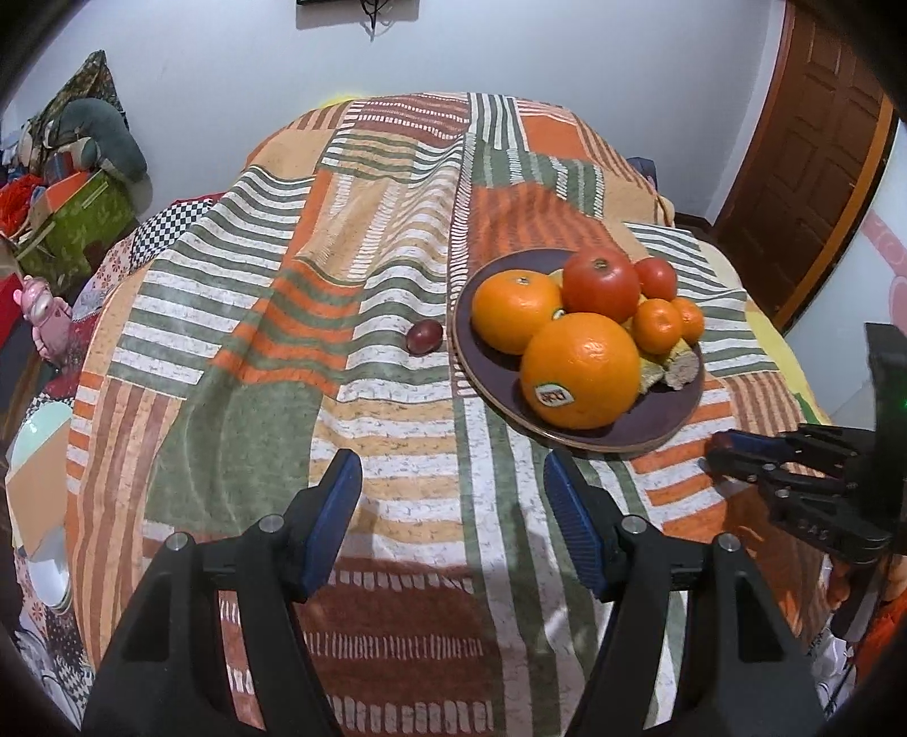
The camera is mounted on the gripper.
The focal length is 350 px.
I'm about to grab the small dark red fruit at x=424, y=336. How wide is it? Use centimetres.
2.4cm
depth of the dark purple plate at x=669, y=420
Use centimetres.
19.2cm
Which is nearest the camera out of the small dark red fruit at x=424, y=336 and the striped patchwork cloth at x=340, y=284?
the small dark red fruit
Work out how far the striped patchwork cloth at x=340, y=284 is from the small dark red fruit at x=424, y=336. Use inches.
4.1in
